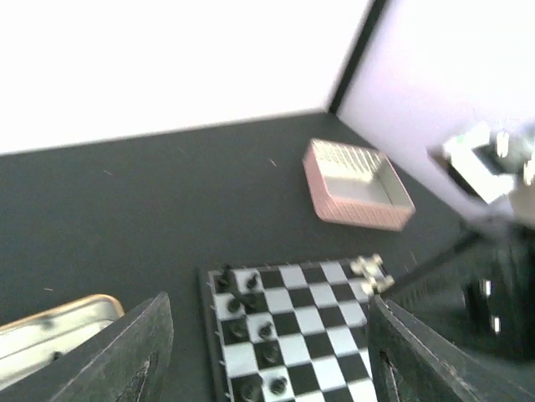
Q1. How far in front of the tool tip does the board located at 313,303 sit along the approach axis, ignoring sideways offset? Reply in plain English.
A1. Roughly 25.4cm ahead of the tips.

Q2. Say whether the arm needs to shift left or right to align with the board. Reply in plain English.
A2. It's right for the board.

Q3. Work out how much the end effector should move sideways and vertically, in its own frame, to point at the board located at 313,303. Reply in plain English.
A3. Move 5.3cm to the right and 22.7cm down.

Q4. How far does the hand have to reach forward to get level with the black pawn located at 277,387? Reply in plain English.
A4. 14.7cm along the approach axis.

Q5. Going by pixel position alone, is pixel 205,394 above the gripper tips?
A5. No.

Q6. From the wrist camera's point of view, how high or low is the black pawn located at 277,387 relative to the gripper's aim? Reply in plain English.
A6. Roughly 24.1cm down.

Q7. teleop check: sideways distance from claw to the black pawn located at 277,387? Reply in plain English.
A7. Something like 0.7cm to the right.

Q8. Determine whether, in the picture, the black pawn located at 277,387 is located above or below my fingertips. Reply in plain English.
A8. The black pawn located at 277,387 appears below the fingertips in the picture.

